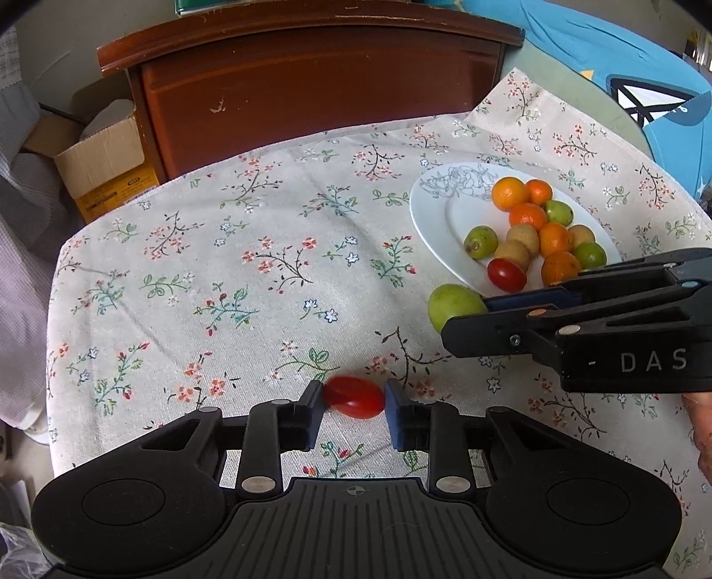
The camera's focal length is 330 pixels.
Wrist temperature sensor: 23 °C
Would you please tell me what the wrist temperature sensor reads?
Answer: 23 °C
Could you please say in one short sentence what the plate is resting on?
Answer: The plate is on the table covered with a floral cloth.
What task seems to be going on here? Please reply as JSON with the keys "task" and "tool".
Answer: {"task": "picking up small fruit-like items", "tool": "gripper"}
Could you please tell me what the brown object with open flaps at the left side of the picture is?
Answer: A cardboard box
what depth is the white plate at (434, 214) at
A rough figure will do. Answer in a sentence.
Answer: The z-distance from the camera to the white plate at (434, 214) is 25 cm.
